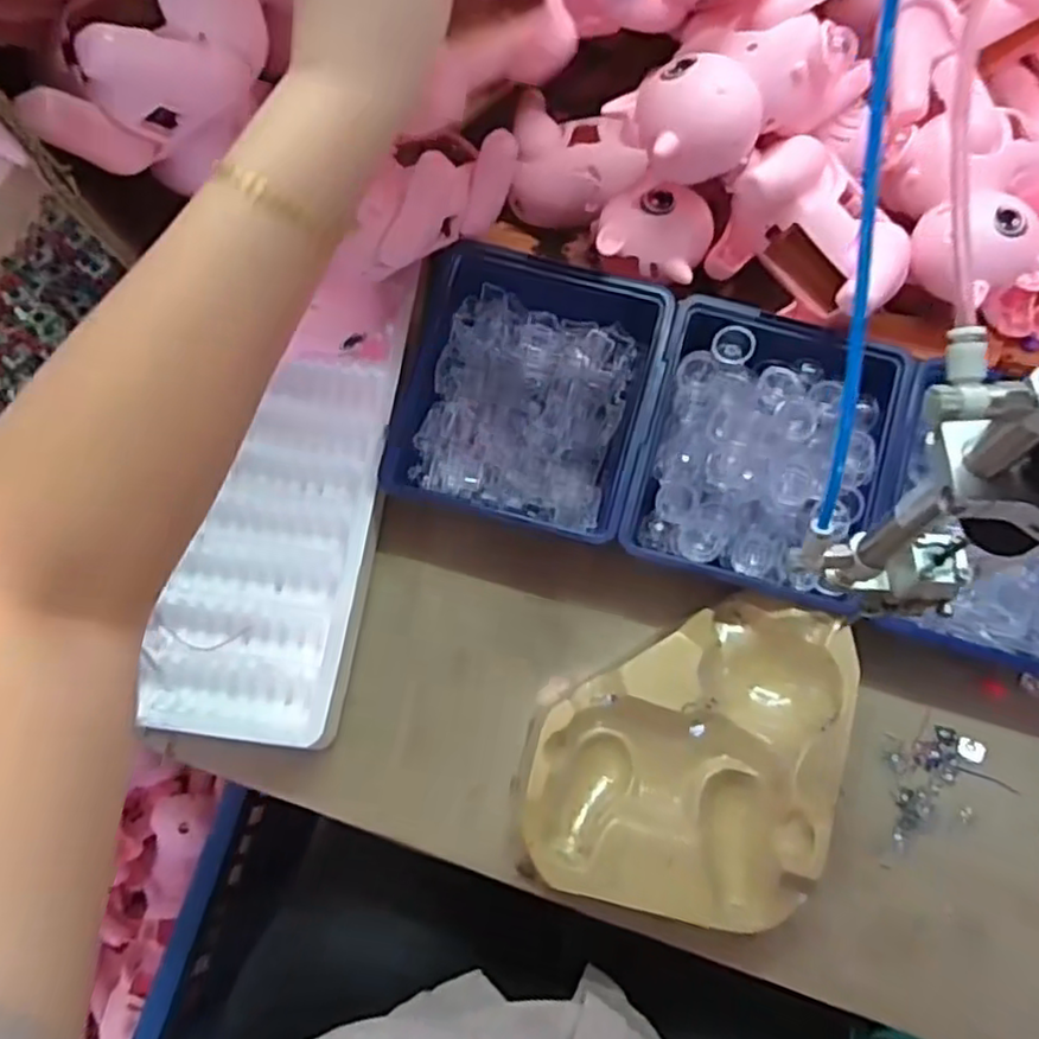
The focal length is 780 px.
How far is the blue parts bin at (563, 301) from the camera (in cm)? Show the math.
Edges: (500, 247), (439, 502)
Real size: about 16.2 cm
Apparent size = sqrt((500 - 439)^2 + (502 - 247)^2) = 262 px
Distance = focal length * real size / apparent size = 780 * 16.2 / 262 = 48.2 cm
